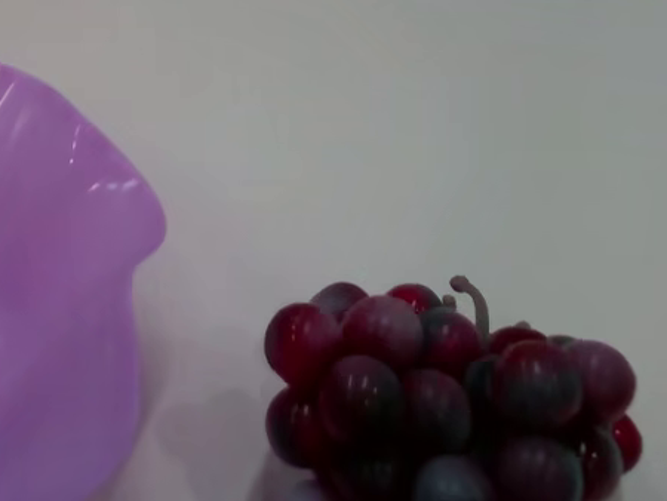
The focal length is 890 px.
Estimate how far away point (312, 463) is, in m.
0.210
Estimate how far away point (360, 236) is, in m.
0.323
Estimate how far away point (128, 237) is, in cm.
23.4
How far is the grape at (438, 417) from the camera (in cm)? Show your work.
Actual size ≈ 1.8 cm
Edges: (435, 370), (441, 453)
Size in pixels = √((441 − 435)² + (453 − 370)²) = 83 px
Distance from the camera = focal length × actual size ÷ size in pixels = 890 × 1.8 ÷ 83 = 19.3 cm
